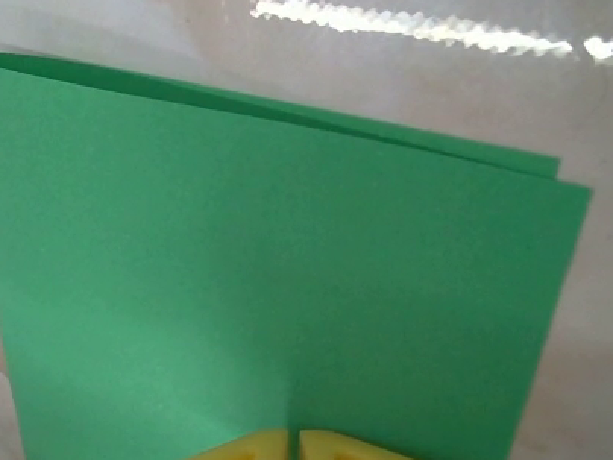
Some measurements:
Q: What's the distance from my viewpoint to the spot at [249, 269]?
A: roughly 8.4 cm
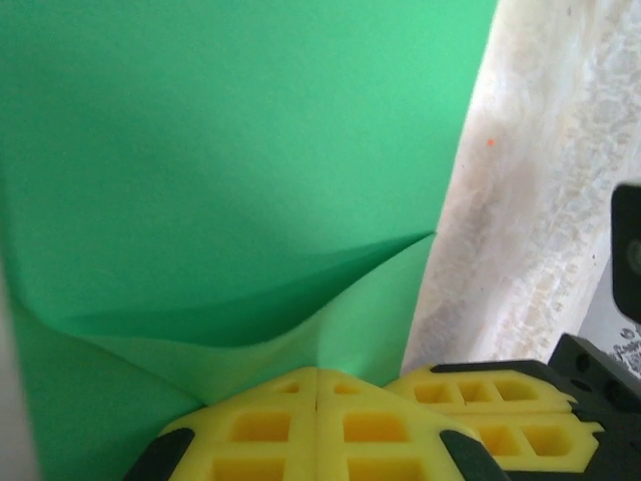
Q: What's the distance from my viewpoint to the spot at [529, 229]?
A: roughly 18.4 cm
